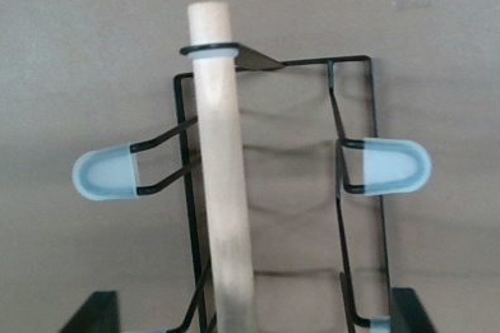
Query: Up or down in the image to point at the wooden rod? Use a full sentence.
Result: For the fingers to point right at the wooden rod, the wrist-cam view says move up.
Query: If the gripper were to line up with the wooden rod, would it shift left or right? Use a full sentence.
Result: To line up with the wooden rod, the gripper must shift left.
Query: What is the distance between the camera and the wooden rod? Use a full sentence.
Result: In this image, the depth of the wooden rod is roughly 15.4 centimetres.
